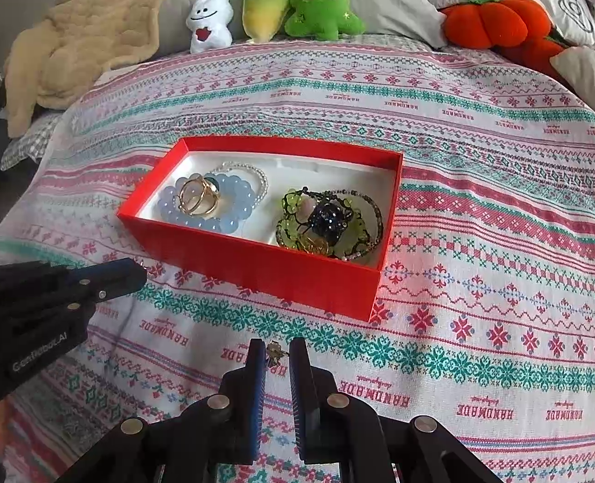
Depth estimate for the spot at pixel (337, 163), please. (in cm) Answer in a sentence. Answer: The distance from the camera to the spot at pixel (337, 163) is 19 centimeters.
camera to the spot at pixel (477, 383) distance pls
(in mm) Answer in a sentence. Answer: The range from the camera to the spot at pixel (477, 383) is 126 millimeters.
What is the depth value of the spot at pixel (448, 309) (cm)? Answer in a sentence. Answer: The z-distance from the camera to the spot at pixel (448, 309) is 15 centimeters.
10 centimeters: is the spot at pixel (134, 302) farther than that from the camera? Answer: Yes.
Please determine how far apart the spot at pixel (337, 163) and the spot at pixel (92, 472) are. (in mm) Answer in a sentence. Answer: The distance of the spot at pixel (337, 163) from the spot at pixel (92, 472) is about 200 millimeters.
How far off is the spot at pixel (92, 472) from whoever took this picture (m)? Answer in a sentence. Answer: The camera is separated from the spot at pixel (92, 472) by 0.03 meters.
